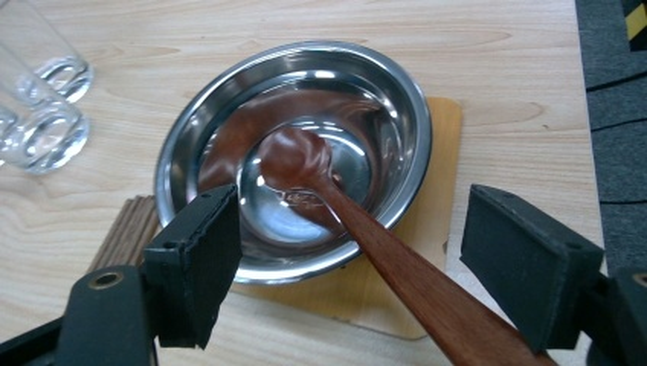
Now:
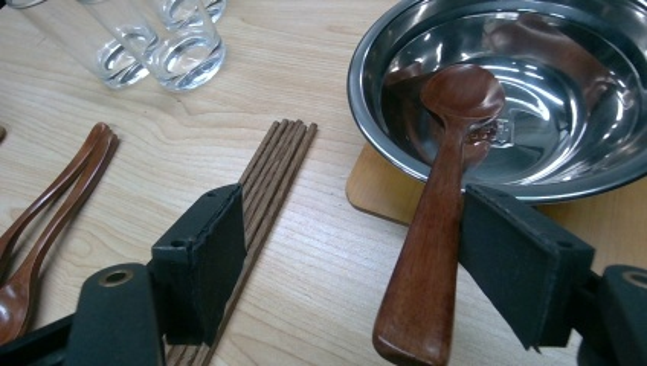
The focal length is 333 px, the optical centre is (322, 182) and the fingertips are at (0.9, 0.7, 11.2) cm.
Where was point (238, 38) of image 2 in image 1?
[103, 111]
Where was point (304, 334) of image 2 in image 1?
out of view
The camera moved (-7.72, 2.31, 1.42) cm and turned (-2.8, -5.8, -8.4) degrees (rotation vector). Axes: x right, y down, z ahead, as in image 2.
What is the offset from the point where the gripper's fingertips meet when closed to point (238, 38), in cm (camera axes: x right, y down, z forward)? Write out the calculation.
Same point in image 1: (103, 111)
Lens distortion: small
Without the rotation = (103, 111) rotated by (2.8, 5.8, 8.4) degrees = (159, 71)
Parallax in x = 159 − 238 = -79 px
Pixels from centre = 159 − 322 = -163 px
Depth = (focal length × move right − pixels from centre × move ahead) ÷ parallax = (333 × (-7.72) − (-163) × 1.42) ÷ (-79) = (-2570.76 − (-231.46)) ÷ (-79) = -2339.3 ÷ (-79) = 29.6 cm
Right of the camera = (x − centre x) × depth ÷ focal length = (238 − 322) × 29.6 ÷ 333 = -7.5 cm
Down from the camera = (y − centre y) × depth ÷ focal length = (38 − 182) × 29.6 ÷ 333 = -12.8 cm
From the fingertips = (right, down, depth) − fingertips = (-7.5, -12.8, 29.6) − (0.9, 0.7, 11.2) = (-8.4, -13.5, 18.4) cm
Would closing now pinch that exact spot? no
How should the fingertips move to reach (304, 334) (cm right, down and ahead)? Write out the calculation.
Same point in image 1: out of view, so can't triangulate
Depth by eye ≈ 15.8 cm
Right of the camera = (x − centre x) × depth ÷ focal length = (304 − 322) × 15.8 ÷ 333 = -0.9 cm
Down from the camera = (y − centre y) × depth ÷ focal length = (334 − 182) × 15.8 ÷ 333 = 7.2 cm
From the fingertips = (right, down, depth) − fingertips = (-0.9, 7.2, 15.8) − (0.9, 0.7, 11.2) = (-1.8, 6.5, 4.6) cm
Would closing now pinch that exact spot? no
